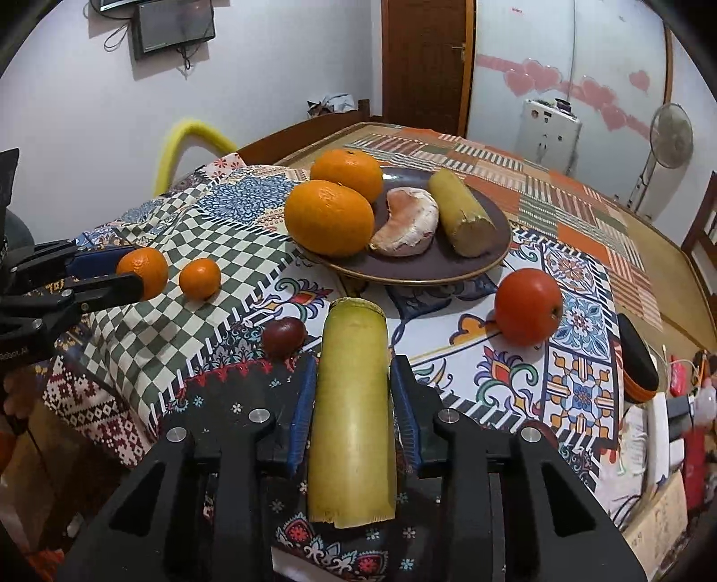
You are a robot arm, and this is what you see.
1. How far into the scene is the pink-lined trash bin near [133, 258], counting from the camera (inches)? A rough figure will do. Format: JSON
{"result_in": null}
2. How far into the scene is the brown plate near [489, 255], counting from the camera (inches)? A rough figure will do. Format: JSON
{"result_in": 7}
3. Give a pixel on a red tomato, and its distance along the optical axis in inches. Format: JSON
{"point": [527, 306], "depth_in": 5}
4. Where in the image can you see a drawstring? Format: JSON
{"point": null}
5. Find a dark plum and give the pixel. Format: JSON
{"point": [283, 337]}
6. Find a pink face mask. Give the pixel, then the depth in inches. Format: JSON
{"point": null, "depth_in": null}
